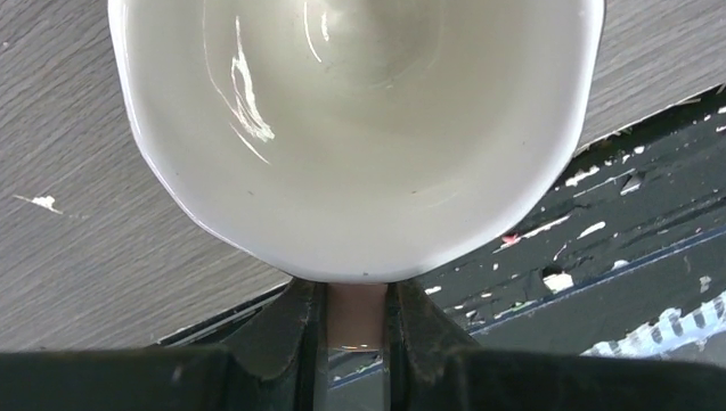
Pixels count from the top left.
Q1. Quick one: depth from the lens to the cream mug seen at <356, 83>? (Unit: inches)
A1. 7.3

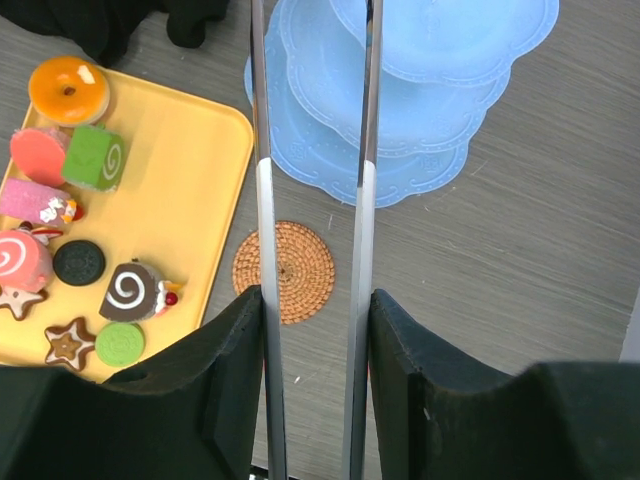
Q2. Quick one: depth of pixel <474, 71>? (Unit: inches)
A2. 11.3

